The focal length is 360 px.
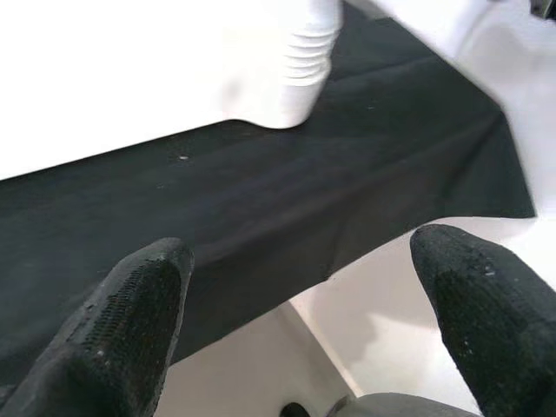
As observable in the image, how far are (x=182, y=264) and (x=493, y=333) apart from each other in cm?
7.2

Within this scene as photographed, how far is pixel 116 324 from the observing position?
64 mm

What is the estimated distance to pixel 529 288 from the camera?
65mm

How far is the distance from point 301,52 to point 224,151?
8.8cm

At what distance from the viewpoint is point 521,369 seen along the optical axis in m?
0.06

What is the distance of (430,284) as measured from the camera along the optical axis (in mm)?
89

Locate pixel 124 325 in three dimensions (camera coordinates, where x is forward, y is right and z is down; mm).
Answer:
(65, -29, 21)

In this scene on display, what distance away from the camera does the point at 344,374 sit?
819 millimetres

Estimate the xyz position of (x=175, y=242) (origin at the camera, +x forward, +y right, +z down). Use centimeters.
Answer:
(9.5, -2.8, 0.9)

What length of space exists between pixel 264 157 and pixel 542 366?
0.729ft

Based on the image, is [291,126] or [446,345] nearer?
[446,345]

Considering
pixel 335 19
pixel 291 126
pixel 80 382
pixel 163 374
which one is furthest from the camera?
pixel 291 126

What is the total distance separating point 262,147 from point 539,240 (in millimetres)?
304

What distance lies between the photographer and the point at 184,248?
96mm

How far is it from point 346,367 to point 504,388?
2.735 ft

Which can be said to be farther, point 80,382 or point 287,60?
point 287,60

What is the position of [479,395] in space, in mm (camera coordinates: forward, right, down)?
(73, 41, 39)

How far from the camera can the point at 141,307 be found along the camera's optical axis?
0.07 m

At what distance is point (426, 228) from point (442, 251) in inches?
0.55

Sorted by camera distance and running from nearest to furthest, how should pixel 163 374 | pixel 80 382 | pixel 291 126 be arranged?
pixel 80 382
pixel 163 374
pixel 291 126

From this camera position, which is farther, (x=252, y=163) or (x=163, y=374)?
(x=252, y=163)

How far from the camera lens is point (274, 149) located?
0.884ft

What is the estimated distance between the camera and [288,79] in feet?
0.77
